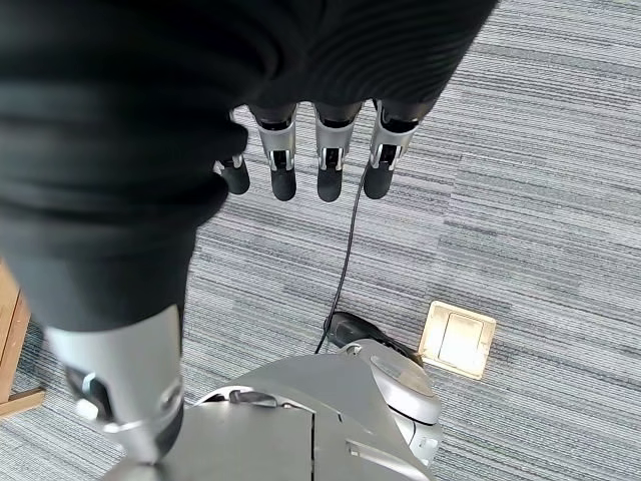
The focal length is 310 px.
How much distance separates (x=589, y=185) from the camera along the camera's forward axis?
57.1 centimetres

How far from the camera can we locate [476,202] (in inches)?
23.70

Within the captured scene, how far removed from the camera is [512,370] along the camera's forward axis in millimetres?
573

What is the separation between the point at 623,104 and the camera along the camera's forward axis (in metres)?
0.567

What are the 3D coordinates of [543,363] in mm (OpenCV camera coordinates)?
(424, 190, 564)

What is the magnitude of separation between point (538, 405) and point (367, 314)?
333 millimetres

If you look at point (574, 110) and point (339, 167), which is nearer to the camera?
point (339, 167)

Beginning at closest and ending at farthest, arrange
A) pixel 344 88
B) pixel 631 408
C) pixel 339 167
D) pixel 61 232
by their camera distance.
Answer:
pixel 61 232
pixel 344 88
pixel 339 167
pixel 631 408

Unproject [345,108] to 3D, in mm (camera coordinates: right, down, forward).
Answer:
(15, -56, 121)

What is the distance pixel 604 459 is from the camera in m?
0.530

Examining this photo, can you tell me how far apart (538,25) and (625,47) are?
6.41 inches

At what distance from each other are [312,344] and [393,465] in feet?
1.749

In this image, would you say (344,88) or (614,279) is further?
(614,279)

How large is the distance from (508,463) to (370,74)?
2.374 feet

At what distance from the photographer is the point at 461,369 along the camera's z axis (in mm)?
588

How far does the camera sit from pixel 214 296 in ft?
2.231

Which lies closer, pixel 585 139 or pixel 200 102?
pixel 200 102

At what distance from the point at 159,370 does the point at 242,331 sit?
24.20 inches

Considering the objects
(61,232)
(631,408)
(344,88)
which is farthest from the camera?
(631,408)

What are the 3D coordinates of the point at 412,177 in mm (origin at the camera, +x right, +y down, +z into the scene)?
(212, -156, 628)

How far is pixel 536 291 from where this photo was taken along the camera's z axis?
0.575 metres

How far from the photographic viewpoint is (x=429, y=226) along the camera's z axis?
61.3cm

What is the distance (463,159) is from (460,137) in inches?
1.77
